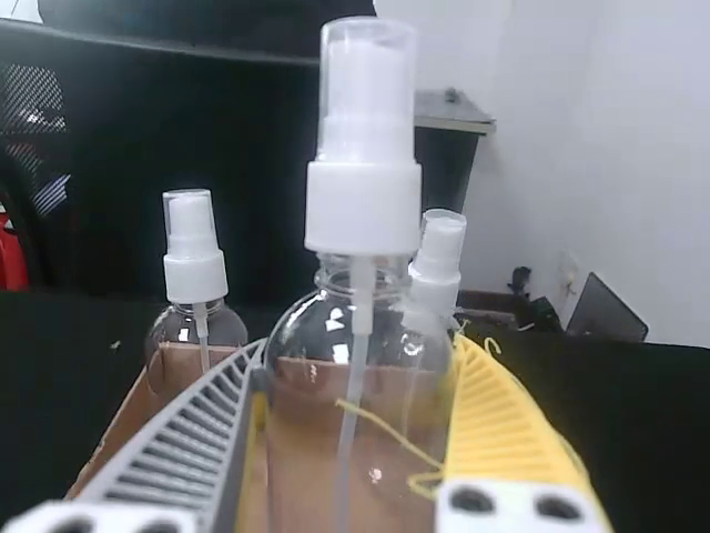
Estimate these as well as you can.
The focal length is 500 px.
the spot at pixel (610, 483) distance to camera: 27.8 cm
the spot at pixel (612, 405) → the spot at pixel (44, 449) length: 34.2 cm
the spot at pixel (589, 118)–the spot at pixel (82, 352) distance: 148.2 cm
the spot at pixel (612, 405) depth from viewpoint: 33.8 cm
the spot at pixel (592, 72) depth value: 144.1 cm
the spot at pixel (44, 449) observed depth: 26.2 cm
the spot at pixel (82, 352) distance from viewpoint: 33.5 cm
